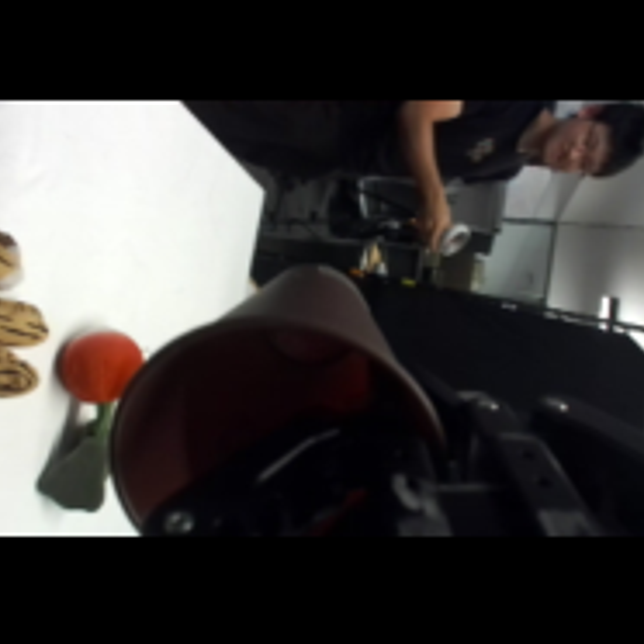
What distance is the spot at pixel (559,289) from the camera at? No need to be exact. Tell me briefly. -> 151 inches or so.
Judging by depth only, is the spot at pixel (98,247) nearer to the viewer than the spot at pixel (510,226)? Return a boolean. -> True
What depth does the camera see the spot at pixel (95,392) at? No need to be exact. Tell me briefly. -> The camera is 17 inches from the spot at pixel (95,392).
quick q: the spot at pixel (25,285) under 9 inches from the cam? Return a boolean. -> False
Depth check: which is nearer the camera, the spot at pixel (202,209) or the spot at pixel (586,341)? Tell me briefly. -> The spot at pixel (202,209) is closest.
